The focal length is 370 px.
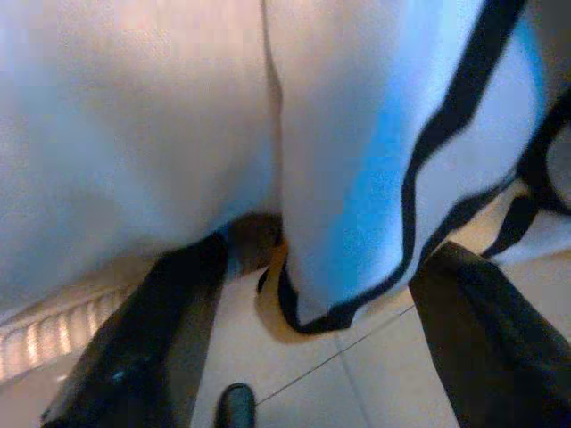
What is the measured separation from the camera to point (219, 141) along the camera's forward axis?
6.0 centimetres

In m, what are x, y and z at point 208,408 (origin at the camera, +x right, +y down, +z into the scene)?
(-0.120, 0.292, 0.540)

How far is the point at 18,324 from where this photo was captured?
3.44 inches

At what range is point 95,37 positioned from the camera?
5.4 cm

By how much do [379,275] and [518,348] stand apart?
2.7 centimetres

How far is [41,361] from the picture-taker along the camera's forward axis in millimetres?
94

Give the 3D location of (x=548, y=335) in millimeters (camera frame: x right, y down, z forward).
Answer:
(44, 21, 61)

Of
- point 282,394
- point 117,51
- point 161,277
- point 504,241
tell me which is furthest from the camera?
point 282,394

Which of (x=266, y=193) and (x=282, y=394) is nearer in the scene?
(x=266, y=193)

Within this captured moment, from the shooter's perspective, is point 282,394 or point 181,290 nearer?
point 181,290

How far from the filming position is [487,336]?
6.6cm

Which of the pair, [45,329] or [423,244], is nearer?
[423,244]

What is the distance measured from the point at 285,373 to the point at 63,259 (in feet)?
1.920

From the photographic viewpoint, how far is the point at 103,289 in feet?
0.281

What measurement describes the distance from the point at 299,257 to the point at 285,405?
1.989 ft

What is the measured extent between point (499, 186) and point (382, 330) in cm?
67.4

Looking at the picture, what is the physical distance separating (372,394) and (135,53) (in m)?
0.719

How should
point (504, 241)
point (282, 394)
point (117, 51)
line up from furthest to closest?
1. point (282, 394)
2. point (504, 241)
3. point (117, 51)

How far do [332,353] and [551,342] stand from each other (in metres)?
0.617

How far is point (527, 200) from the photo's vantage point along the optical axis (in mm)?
92

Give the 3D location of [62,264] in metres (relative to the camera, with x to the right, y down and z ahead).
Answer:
(-0.044, 0.010, 0.071)

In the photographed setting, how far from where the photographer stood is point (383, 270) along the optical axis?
0.197 ft

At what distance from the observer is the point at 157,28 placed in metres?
0.055
